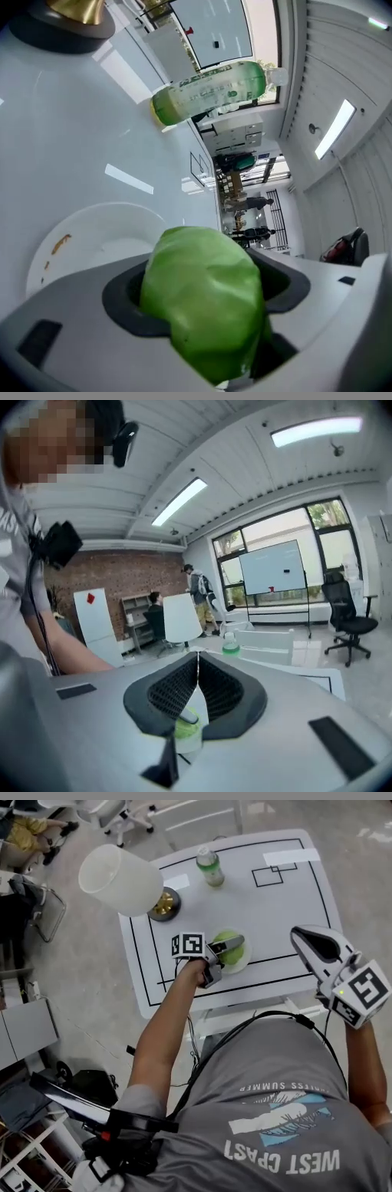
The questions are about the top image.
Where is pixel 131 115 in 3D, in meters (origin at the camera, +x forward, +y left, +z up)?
(0.125, 0.087, 0.106)

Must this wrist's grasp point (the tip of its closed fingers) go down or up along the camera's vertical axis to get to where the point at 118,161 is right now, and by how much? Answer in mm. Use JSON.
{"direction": "up", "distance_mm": 88}

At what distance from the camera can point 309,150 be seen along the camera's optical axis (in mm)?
1979

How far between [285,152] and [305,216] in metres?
2.106

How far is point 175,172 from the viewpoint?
219 mm

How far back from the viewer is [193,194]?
275mm

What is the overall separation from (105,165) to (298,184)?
394.8cm

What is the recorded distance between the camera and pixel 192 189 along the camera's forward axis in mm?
279

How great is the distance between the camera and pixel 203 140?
281.7 cm

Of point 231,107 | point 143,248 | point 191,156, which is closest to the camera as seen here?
point 143,248

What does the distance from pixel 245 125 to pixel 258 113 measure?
0.638 metres

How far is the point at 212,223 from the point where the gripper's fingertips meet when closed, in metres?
0.270

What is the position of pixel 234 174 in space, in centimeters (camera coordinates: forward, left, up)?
(386.6, -135.0, 77.2)

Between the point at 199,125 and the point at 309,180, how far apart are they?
130.38 inches

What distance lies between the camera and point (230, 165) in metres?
3.703

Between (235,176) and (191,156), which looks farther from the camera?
(235,176)

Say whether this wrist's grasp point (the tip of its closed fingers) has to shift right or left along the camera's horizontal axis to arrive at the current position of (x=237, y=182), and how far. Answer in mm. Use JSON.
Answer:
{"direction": "right", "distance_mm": 1410}

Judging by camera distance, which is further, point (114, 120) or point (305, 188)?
point (305, 188)

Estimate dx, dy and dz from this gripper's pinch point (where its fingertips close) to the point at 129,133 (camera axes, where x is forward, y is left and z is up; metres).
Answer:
(0.013, 0.098, 0.129)

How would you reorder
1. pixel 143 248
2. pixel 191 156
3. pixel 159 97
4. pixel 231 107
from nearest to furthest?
pixel 143 248 → pixel 159 97 → pixel 191 156 → pixel 231 107

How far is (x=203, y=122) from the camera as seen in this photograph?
265.7cm

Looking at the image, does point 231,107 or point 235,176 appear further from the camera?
point 235,176

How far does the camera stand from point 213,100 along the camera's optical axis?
5.59 inches

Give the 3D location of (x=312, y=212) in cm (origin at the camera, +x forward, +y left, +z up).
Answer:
(223.5, -314.5, -47.6)

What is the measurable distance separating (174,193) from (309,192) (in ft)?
12.336

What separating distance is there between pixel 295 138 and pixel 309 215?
2.253 m

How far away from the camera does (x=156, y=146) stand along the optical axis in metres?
0.171
